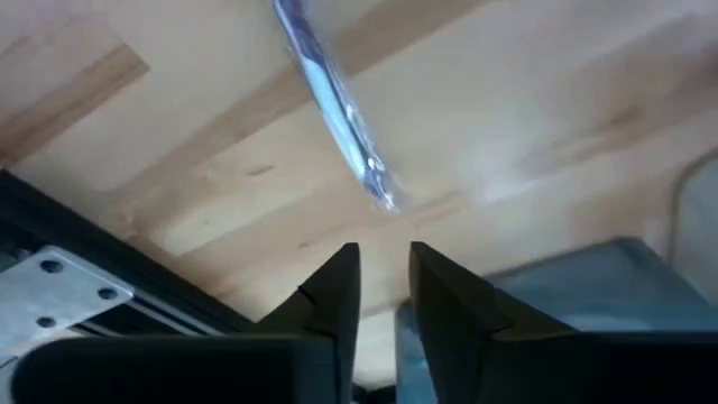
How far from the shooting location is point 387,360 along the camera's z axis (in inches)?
13.06

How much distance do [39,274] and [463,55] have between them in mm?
221

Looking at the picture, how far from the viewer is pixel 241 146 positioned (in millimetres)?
165

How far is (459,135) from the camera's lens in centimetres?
17.1

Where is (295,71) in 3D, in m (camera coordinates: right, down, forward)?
(-0.024, -0.050, 0.144)

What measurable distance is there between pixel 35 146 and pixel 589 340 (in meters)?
0.206

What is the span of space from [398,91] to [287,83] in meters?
0.046

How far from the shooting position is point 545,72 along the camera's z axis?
15.3cm

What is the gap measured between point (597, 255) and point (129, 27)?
0.897ft

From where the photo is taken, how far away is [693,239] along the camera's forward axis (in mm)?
232

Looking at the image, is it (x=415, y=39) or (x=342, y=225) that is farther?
(x=342, y=225)

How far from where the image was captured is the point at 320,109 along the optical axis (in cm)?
15.4

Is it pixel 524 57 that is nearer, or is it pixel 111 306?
pixel 524 57

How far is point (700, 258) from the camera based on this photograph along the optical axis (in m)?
0.249

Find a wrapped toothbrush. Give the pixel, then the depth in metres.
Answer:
(331, 102), 0.148 metres

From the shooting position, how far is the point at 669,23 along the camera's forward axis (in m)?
0.142

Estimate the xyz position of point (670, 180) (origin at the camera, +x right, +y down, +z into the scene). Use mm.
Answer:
(175, -10, 201)

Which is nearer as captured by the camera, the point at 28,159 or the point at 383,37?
the point at 383,37
